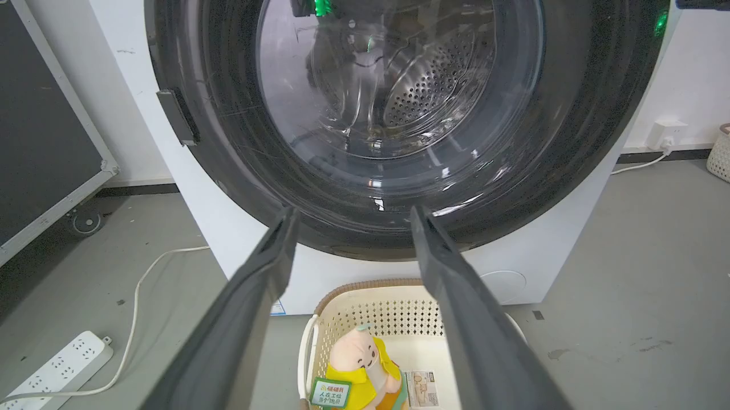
Measured from the camera, the spot at <493, 68> is 325 mm away.
Depth-wise, of the spot at <448, 394> and the spot at <481, 22>, the nearer is the spot at <481, 22>.
Relative to the camera, the spot at <55, 152> sits at a depth of 747 mm.
